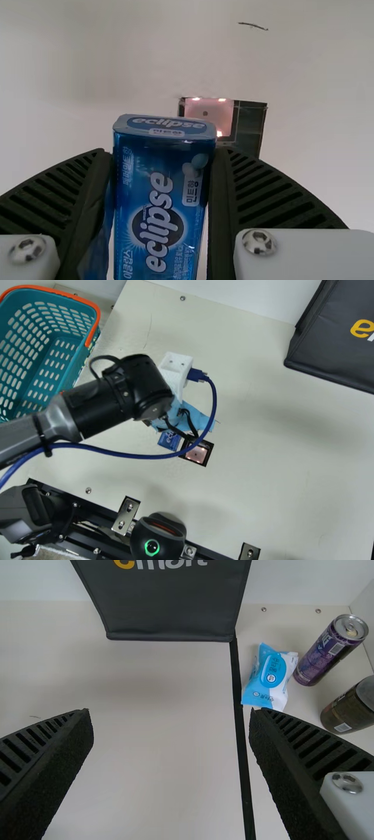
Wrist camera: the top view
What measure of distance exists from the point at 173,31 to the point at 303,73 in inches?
4.14

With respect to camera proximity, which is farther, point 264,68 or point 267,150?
point 267,150

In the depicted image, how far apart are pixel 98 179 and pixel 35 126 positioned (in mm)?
152

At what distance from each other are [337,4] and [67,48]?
0.199 metres

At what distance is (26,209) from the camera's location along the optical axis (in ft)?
0.273

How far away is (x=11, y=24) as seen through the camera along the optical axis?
199 mm

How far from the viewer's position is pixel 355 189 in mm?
267

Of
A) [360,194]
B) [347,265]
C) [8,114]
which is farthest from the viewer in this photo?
[360,194]

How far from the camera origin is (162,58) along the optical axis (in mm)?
215

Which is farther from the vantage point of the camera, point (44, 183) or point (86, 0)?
point (86, 0)

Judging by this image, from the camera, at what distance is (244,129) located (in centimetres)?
23.9

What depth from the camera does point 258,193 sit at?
9.4 centimetres

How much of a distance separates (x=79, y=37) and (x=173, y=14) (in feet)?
0.223

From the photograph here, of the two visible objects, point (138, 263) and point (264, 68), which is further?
point (264, 68)

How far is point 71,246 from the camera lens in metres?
0.073

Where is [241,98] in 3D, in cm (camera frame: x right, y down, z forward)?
(4.3, -3.2, 23.0)

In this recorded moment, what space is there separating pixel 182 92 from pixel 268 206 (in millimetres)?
150

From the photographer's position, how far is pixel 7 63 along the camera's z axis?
206 mm

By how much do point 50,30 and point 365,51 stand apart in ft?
0.772

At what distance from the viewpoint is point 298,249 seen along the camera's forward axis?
66mm

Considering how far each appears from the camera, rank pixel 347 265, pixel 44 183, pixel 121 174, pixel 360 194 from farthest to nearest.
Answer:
pixel 360 194
pixel 121 174
pixel 44 183
pixel 347 265

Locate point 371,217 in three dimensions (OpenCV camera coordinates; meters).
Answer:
(0.173, 0.072, 0.279)

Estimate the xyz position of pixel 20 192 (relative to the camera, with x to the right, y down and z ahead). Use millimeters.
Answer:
(-51, 16, 89)
